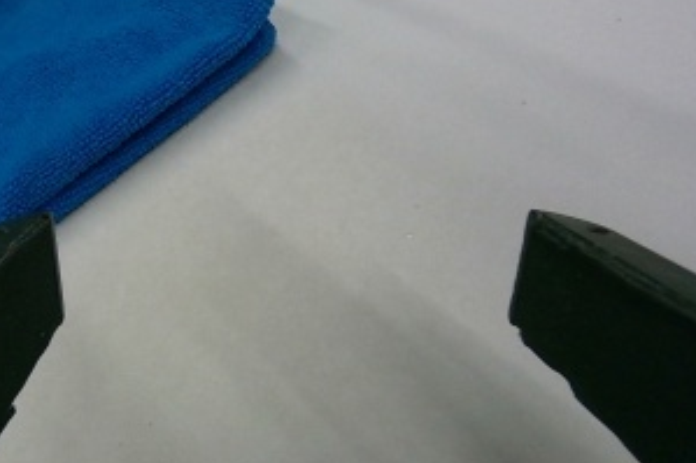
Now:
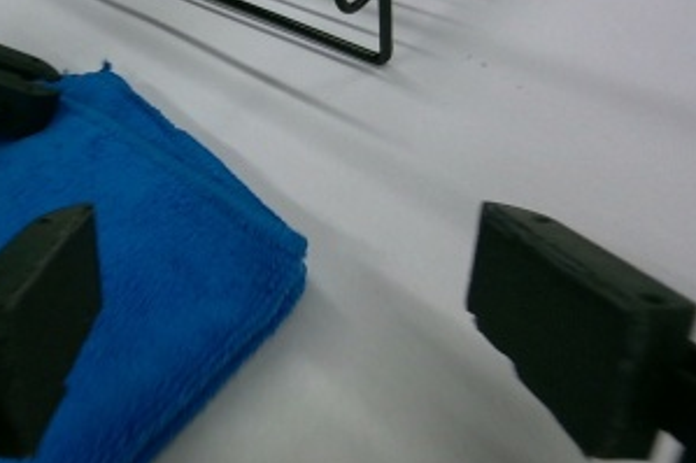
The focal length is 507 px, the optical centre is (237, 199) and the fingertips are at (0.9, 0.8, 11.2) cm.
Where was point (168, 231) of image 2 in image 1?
[177, 5]
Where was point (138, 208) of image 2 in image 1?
out of view
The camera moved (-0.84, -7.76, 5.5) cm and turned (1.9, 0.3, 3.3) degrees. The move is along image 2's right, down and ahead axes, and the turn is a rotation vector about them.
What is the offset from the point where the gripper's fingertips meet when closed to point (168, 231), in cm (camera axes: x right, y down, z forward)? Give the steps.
Match in image 1: (177, 5)
Lens distortion: small
Corrected for the turn = (177, 5) rotated by (-1.9, -0.3, -3.3) degrees = (165, 28)
Shift in y = 28 - 231 = -203 px
Pixels from centre = 28 - 199 = -171 px
Depth = (focal length × move down - pixels from centre × move ahead) / shift = (507 × (-7.76) - (-171) × 5.5) / (-203) = (-3934.32 - (-940.5)) / (-203) = -2993.82 / (-203) = 14.7 cm
Right of the camera = (x - centre x) × depth / focal length = (168 - 237) × 14.7 / 507 = -2.0 cm
Down from the camera = (y - centre y) × depth / focal length = (231 - 199) × 14.7 / 507 = 0.9 cm
Offset = (right, down, depth) - fingertips = (-2.0, 0.9, 14.7) - (0.9, 0.8, 11.2) = (-2.9, 0.1, 3.5) cm
Between the fingers? no
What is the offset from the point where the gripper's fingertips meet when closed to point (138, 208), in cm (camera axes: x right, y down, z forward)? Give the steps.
Match in image 1: out of view, so can't triangulate
Depth ≈ 15.8 cm
Right of the camera = (x - centre x) × depth / focal length = (138 - 237) × 15.8 / 507 = -3.1 cm
Down from the camera = (y - centre y) × depth / focal length = (208 - 199) × 15.8 / 507 = 0.3 cm
Offset = (right, down, depth) - fingertips = (-3.1, 0.3, 15.8) - (0.9, 0.8, 11.2) = (-4.0, -0.5, 4.6) cm
Between the fingers? no
